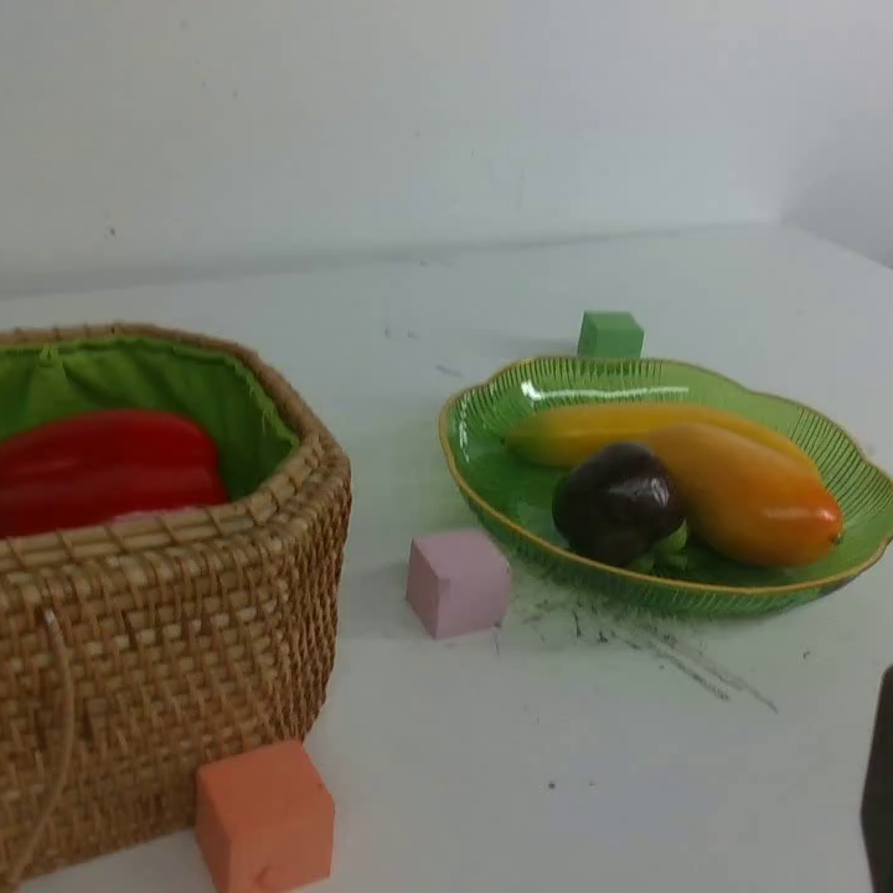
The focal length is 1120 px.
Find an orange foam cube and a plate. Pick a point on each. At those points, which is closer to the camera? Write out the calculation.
Orange foam cube: pixel (264, 801), depth ~ 36.0 cm
Plate: pixel (506, 488), depth ~ 60.4 cm
Comparison: 36.0 < 60.4
Closer: orange foam cube
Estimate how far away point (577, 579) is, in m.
0.520
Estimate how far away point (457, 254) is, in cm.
93.0
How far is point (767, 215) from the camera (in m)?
1.101
